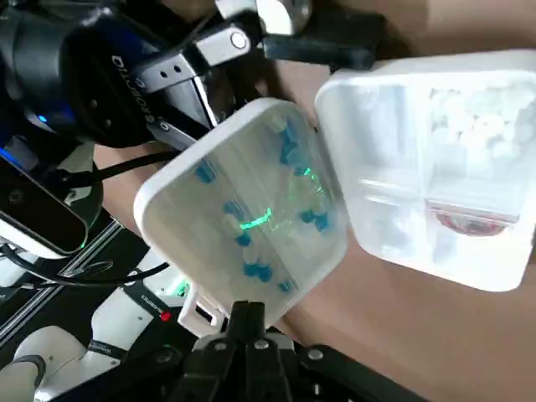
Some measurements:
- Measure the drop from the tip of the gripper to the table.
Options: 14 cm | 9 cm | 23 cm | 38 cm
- 9 cm
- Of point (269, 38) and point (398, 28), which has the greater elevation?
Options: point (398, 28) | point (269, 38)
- point (269, 38)
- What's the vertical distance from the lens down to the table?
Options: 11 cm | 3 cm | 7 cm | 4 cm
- 11 cm
